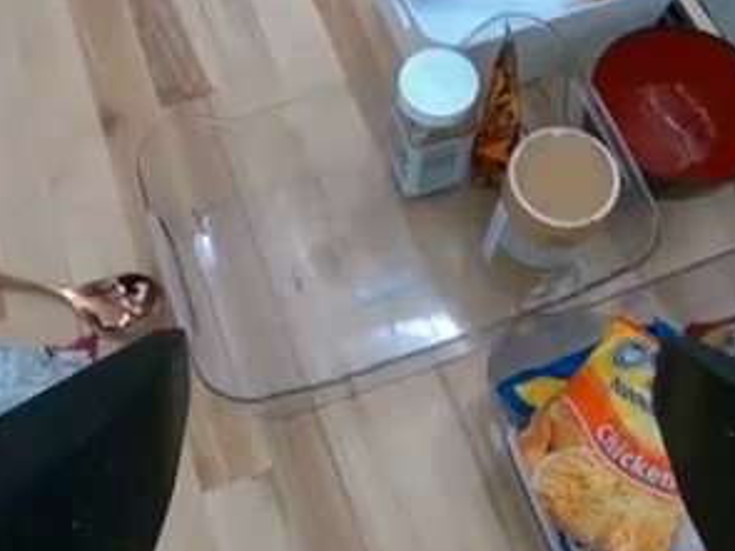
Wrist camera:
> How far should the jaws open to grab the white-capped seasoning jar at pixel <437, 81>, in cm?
4.8 centimeters
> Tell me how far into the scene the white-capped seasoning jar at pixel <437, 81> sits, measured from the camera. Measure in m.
0.453 meters
